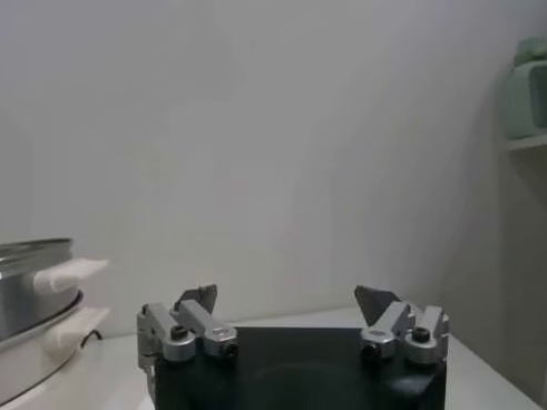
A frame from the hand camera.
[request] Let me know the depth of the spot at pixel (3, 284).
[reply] I'd estimate 32 cm.
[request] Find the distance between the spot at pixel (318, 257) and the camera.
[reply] Roughly 70 cm from the viewpoint.
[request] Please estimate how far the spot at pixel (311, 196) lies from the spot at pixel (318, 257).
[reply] Estimated: 12 cm.
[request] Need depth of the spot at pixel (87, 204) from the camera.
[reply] Close to 69 cm.
